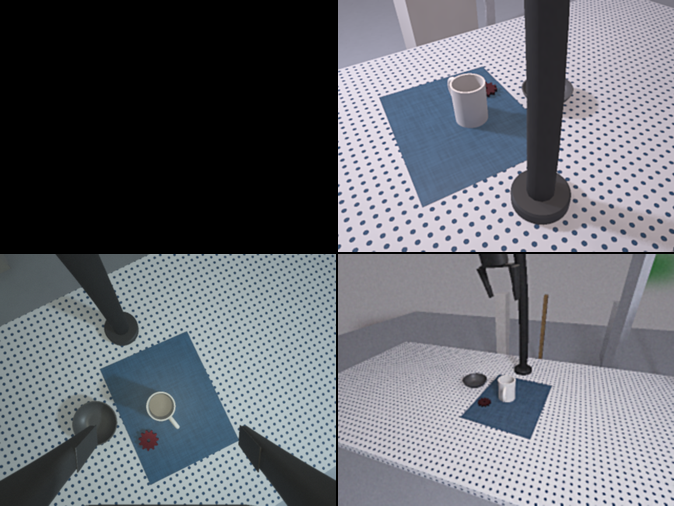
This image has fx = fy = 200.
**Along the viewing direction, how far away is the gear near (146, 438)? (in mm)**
506 mm

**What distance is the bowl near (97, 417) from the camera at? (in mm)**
509 mm

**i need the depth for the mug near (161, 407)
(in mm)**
520 mm

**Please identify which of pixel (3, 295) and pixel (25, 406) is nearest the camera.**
Pixel (25, 406)

